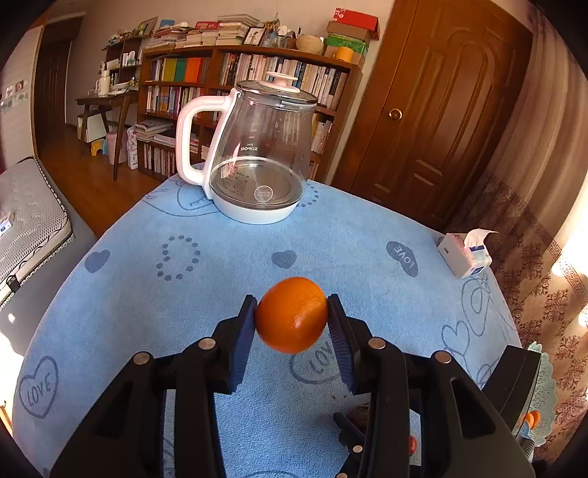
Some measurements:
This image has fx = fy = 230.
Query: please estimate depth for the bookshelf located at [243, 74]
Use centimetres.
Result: Approximately 101.8 centimetres.
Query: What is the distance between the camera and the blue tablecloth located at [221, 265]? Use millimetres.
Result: I'd say 251 millimetres.
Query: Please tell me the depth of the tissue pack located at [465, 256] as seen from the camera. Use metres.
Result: The camera is 0.344 metres from the tissue pack located at [465, 256].
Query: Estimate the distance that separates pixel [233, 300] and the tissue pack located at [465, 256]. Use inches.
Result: Just about 16.4 inches.
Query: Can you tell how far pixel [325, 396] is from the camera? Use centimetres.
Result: Depth: 17.4 centimetres.
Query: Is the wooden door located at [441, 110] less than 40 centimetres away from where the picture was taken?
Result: Nope
